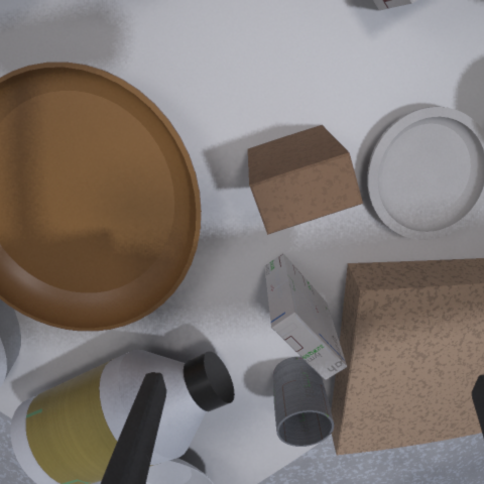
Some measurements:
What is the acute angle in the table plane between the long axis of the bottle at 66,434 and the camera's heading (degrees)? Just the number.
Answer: 60
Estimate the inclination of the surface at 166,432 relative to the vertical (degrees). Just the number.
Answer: 54
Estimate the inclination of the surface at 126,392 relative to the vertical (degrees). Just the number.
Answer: 26
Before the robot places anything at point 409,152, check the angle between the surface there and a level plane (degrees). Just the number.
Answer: 0
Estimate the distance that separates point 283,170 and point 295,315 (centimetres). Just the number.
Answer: 6
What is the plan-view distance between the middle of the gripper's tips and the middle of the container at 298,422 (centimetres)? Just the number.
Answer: 10
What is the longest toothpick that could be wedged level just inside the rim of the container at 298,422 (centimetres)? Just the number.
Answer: 3
